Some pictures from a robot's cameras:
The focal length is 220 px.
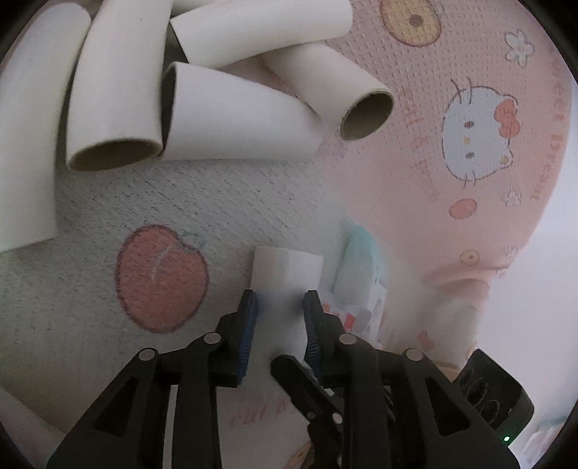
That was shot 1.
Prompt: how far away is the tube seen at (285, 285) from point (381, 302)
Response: 16.2 centimetres

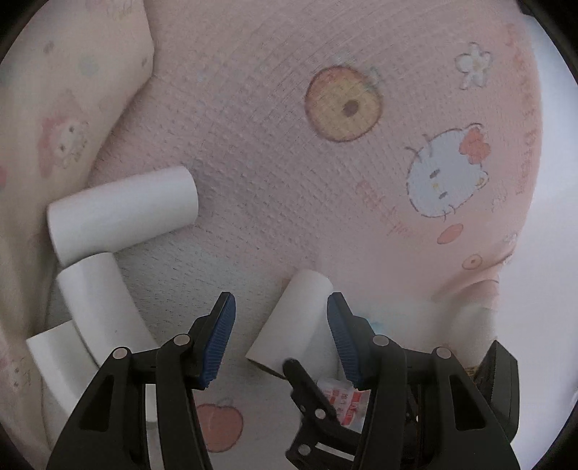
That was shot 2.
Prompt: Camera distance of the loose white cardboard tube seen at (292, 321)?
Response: 17.2 centimetres

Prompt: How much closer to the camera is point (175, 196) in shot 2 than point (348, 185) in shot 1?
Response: 10.9 centimetres

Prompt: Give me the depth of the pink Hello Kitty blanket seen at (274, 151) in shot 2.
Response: 16.7 centimetres

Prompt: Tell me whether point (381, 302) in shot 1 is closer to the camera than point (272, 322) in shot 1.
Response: No

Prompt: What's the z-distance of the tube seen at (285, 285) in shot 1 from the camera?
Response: 12.4 centimetres

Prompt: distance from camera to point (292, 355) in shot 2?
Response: 15.8 centimetres

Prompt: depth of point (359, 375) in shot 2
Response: 6.3 centimetres

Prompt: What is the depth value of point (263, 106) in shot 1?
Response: 10.1 centimetres

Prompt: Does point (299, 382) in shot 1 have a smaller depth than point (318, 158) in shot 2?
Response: Yes

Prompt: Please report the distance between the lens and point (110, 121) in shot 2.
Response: 9.9 centimetres

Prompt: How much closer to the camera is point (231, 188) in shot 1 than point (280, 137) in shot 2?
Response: 2.8 centimetres

